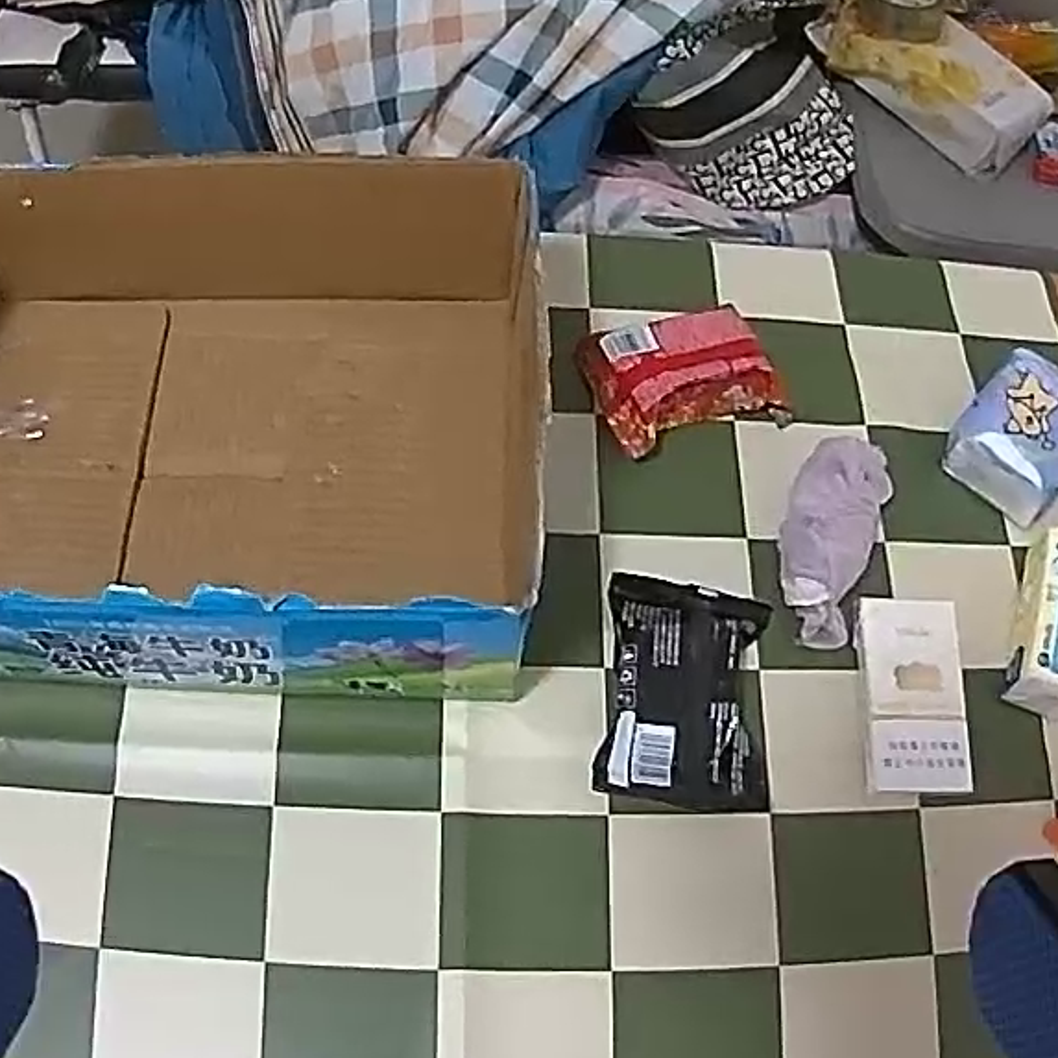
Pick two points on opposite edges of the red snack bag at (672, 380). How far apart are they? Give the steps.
Actual span ≈ 10.0 cm
Edge pixels: (595, 401), (768, 355)
Span in the image = √((768 − 595)² + (401 − 355)²) = 179 px
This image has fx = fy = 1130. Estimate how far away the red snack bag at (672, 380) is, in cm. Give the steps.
Distance = focal length × actual span / span in the image = 1130 × 10.0 / 179 = 63.1 cm
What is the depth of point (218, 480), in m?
0.576
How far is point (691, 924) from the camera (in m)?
0.491
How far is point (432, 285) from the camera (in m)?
0.625
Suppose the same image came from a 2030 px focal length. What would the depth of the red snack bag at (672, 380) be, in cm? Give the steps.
Distance = focal length × actual span / span in the image = 2030 × 10.0 / 179 = 113.4 cm
